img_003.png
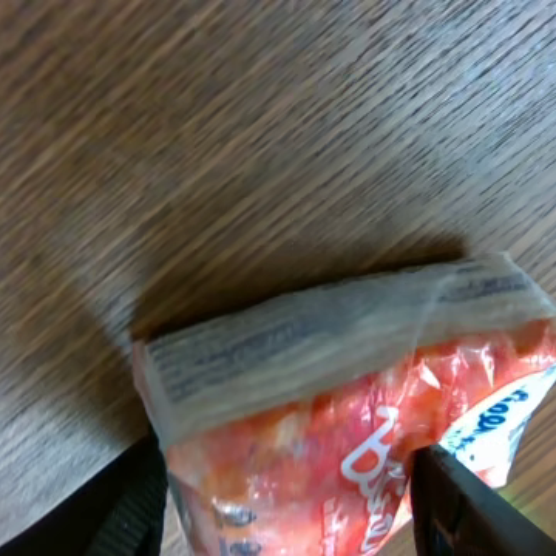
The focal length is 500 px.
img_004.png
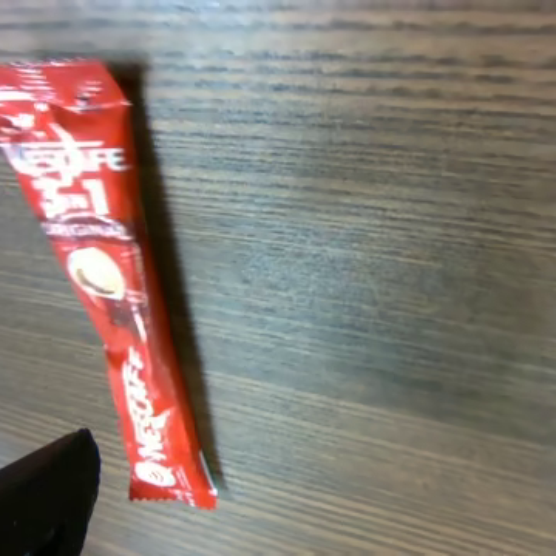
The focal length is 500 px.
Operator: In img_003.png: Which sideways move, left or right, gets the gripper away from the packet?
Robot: left
